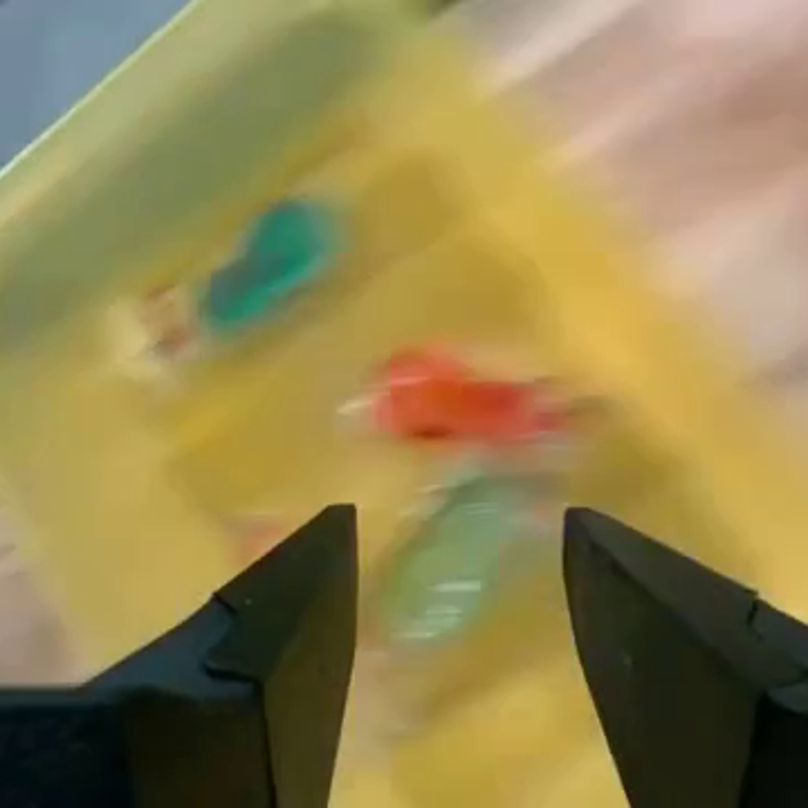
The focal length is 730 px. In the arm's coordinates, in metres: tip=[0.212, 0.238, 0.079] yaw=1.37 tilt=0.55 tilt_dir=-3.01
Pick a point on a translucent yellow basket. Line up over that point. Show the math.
Translucent yellow basket: pixel (288, 99)
Spot straight below the gripper: (498, 535)
Error right in the picture ≈ -0.047 m
Error up in the picture ≈ 0.108 m
Picture right, in the arm's axes = (cos(yaw), sin(yaw)) = (cos(1.37), sin(1.37)) = (0.199, 0.980)
Picture up, in the arm's axes = (-sin(yaw), cos(yaw)) = (-0.980, 0.199)
Move = error right * picture right + error up * picture up = -0.047 * (0.199, 0.980) + 0.108 * (-0.980, 0.199) = (-0.115, -0.025) m
Target = tip + move = (0.212, 0.238) + (-0.115, -0.025) = (0.097, 0.213) m
Distance to move = sqrt((-0.115)^2 + (-0.025)^2) = 0.118 m
Lined up before moving (within 0.02 m)? 0.118 >= 0.02, so no
